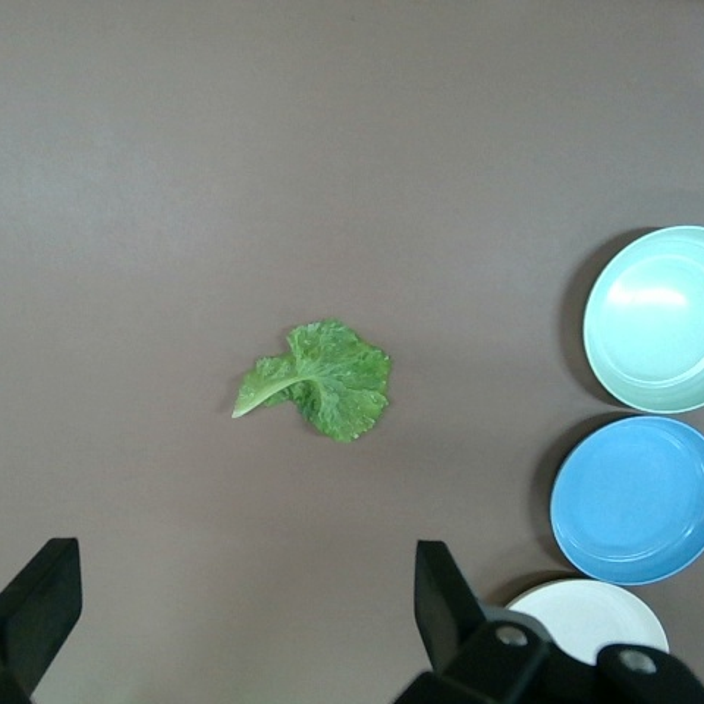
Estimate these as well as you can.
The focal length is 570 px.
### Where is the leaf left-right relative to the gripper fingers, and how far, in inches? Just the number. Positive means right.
2.4

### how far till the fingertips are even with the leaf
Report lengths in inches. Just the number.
17.3

